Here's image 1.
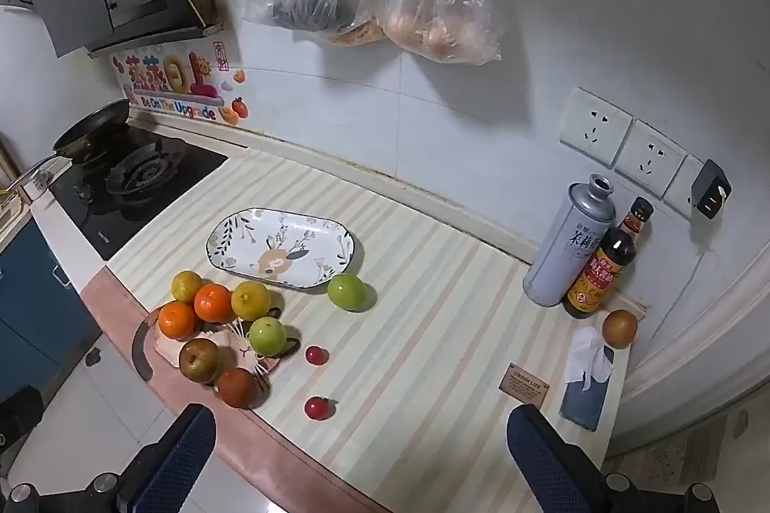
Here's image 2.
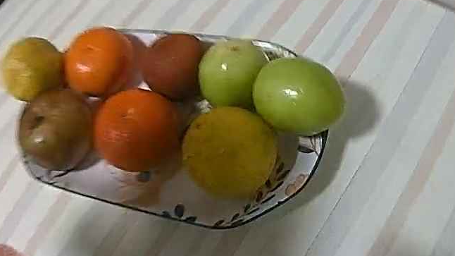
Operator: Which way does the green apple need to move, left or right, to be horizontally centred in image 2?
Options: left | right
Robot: left
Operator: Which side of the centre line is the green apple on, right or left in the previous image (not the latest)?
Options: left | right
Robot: left
